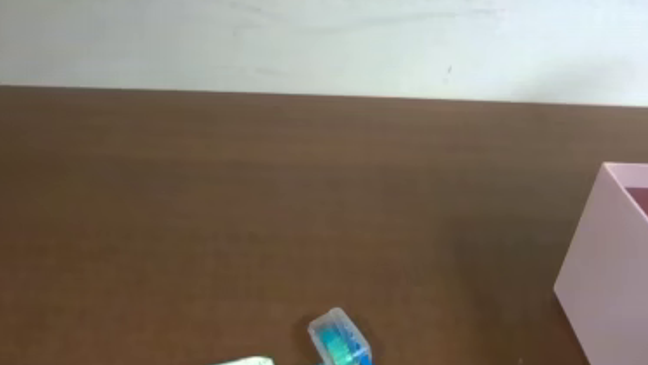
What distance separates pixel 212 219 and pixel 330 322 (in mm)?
140

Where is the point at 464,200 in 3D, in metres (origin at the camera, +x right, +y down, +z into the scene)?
(0.110, 0.015, 0.453)

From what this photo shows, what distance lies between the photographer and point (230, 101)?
0.589 metres

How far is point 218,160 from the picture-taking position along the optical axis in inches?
19.10

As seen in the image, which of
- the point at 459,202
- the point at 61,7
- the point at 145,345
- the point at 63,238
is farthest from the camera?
the point at 61,7

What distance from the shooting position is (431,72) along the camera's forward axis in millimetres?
606

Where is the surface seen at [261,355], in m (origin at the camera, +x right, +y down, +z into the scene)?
(-0.035, 0.096, 0.306)

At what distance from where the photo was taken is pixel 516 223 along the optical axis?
1.413 feet

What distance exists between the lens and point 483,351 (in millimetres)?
319

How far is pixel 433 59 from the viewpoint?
599 millimetres

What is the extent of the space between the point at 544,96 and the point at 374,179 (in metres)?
0.261

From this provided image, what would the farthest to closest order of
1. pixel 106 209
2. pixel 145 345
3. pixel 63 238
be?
1. pixel 106 209
2. pixel 63 238
3. pixel 145 345

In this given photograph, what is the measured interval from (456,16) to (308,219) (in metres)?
0.285

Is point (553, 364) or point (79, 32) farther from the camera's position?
point (79, 32)

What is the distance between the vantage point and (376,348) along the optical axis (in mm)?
316

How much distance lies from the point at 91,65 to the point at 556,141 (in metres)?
0.478

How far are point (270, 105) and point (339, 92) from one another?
0.079m

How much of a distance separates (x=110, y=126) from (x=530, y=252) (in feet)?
1.262

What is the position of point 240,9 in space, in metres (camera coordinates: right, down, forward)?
(-0.084, -0.172, 0.567)

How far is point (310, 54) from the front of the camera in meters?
0.592

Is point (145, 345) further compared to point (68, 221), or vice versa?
point (68, 221)

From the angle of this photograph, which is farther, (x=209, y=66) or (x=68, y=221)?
(x=209, y=66)

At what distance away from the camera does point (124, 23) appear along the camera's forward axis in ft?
1.870
